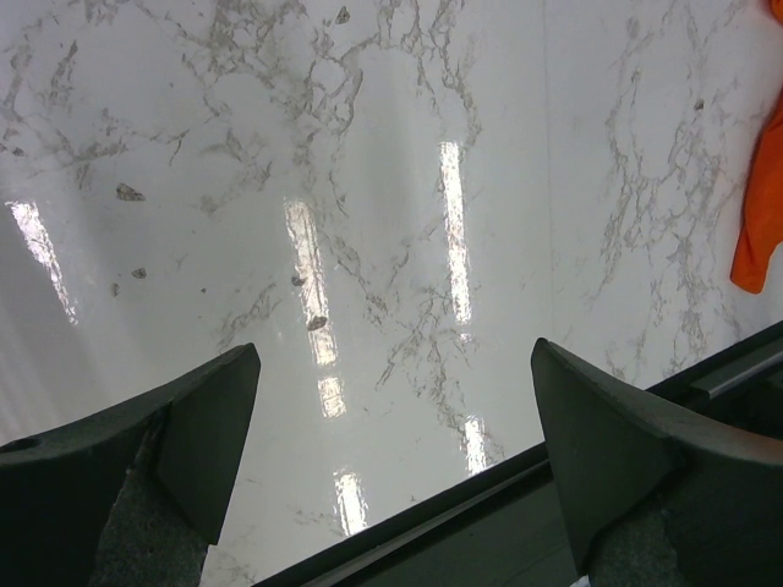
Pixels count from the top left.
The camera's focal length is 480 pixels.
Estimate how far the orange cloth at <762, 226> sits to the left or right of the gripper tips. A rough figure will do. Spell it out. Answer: right thirty-three centimetres
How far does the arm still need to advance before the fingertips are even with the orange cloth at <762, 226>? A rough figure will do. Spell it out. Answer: twenty-four centimetres
